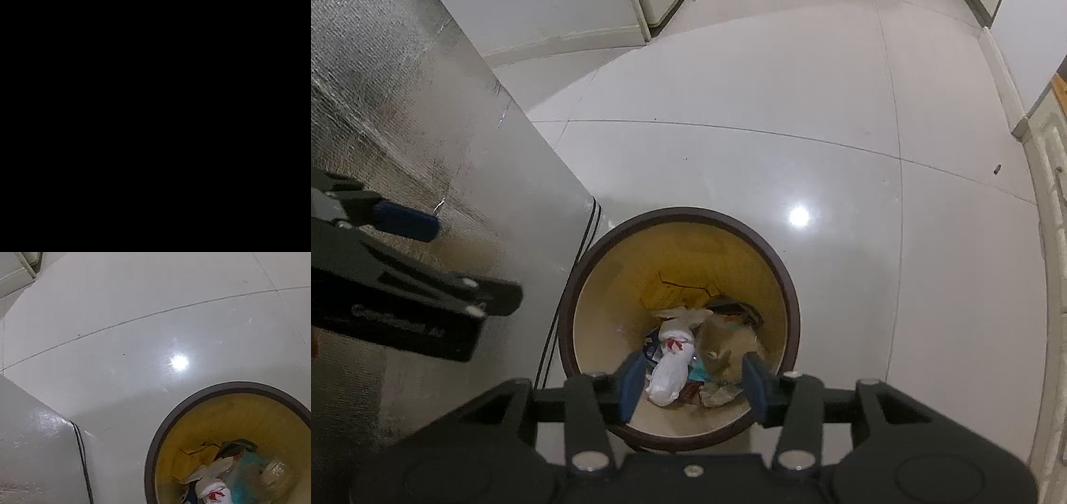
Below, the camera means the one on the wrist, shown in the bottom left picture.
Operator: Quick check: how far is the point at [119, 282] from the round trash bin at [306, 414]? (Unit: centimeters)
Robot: 64.1cm.
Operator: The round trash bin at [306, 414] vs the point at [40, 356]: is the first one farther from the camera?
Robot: Nope.
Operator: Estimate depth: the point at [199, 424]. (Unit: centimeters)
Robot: 42.5cm.
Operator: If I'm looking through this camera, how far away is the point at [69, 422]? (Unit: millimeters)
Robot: 600mm.
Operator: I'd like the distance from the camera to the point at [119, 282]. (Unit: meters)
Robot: 0.798m.
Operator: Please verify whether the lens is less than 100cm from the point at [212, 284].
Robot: Yep.
